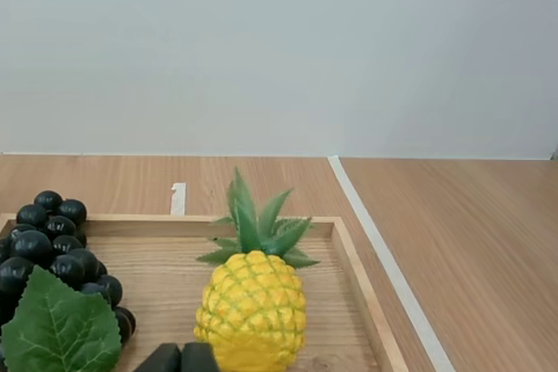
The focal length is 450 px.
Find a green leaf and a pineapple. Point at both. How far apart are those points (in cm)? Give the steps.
Green leaf: pixel (62, 333), depth ≈ 21.5 cm
Pineapple: pixel (251, 311), depth ≈ 21.8 cm
Difference across the image ≈ 9.1 cm
Depth difference = 21.8 − 21.5 = 0.3 cm
Distance = √(difference across the image² + depth difference²) = √(9.1² + 0.3²) = 9.1 cm
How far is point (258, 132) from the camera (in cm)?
47.2
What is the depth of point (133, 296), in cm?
29.5
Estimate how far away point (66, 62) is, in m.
0.417
